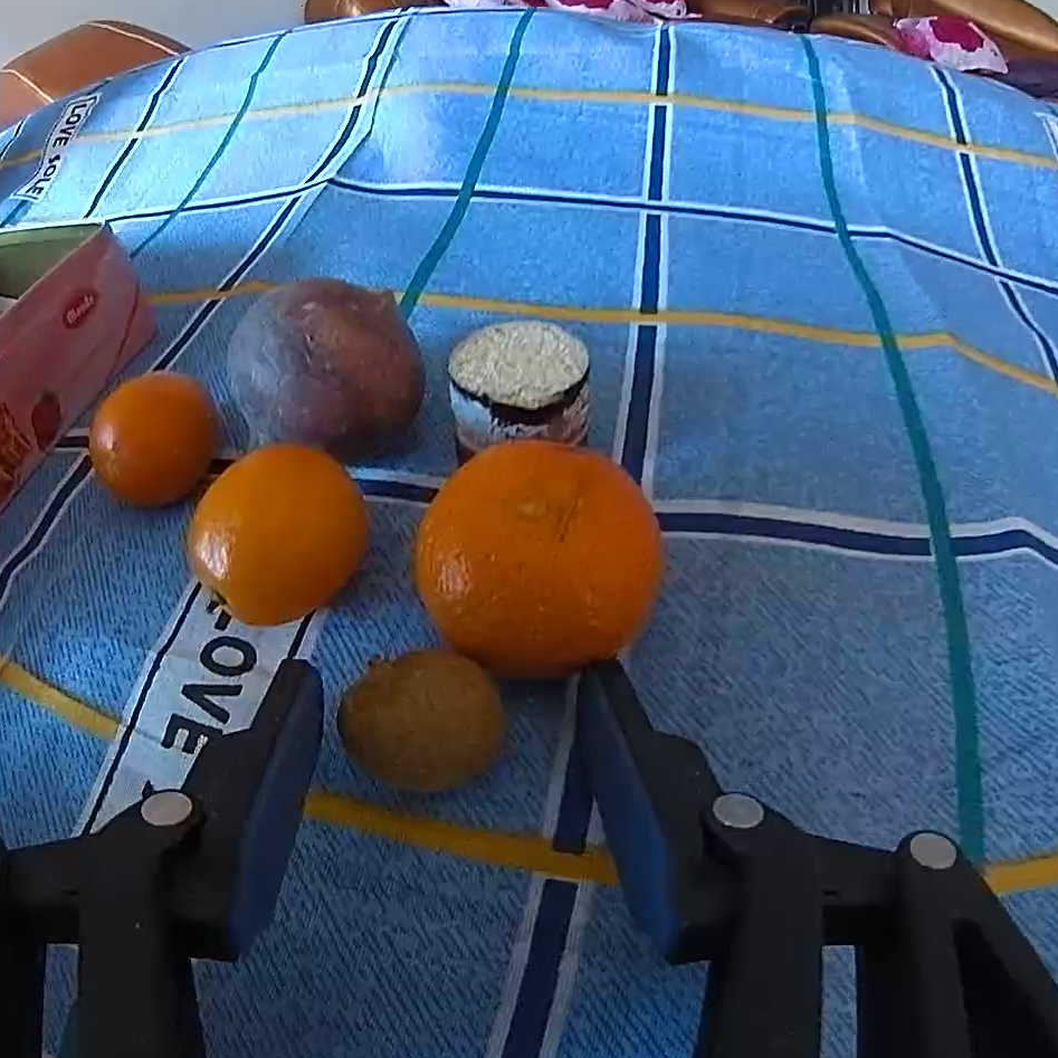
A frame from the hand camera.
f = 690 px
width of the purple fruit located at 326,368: 0.045 m
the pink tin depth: 0.182 m
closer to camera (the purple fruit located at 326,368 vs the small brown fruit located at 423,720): The small brown fruit
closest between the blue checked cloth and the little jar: The little jar
